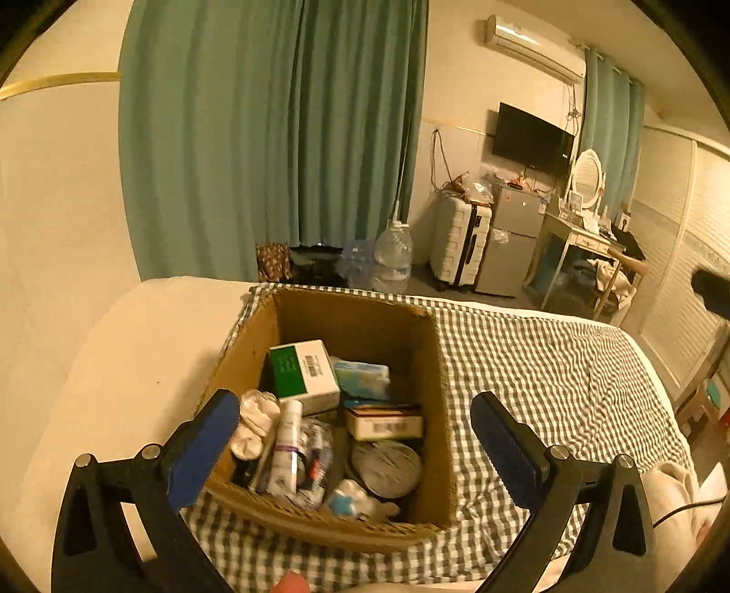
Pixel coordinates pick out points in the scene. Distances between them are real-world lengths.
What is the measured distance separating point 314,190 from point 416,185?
2.479ft

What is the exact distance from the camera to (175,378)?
0.386 m

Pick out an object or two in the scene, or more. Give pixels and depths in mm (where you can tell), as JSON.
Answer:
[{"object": "round grey tin", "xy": [385, 469], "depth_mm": 251}, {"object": "small white-and-orange box", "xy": [385, 422], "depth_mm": 274}, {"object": "green-and-white carton", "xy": [304, 375], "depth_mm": 337}, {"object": "purple band", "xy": [286, 449]}, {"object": "pale blue packet", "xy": [362, 377], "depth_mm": 338}, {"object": "green-and-white checked cloth", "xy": [539, 375], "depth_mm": 459}]

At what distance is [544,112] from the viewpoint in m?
1.339

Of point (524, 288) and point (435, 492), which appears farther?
point (524, 288)

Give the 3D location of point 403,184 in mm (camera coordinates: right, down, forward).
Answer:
(356, -928, 1888)

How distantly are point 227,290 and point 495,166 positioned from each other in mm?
1990

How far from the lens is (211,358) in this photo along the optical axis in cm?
43.4

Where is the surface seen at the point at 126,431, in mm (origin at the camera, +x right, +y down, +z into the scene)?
(-343, 180, 289)

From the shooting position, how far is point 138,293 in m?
0.528

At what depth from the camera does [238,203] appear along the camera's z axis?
1.142 m

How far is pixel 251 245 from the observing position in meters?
1.340

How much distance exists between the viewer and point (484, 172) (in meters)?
1.718

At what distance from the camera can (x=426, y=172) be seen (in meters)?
1.795

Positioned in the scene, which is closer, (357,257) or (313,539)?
(313,539)

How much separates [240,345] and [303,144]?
75.52 inches

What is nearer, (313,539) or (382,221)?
(313,539)

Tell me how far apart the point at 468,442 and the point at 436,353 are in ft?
0.555
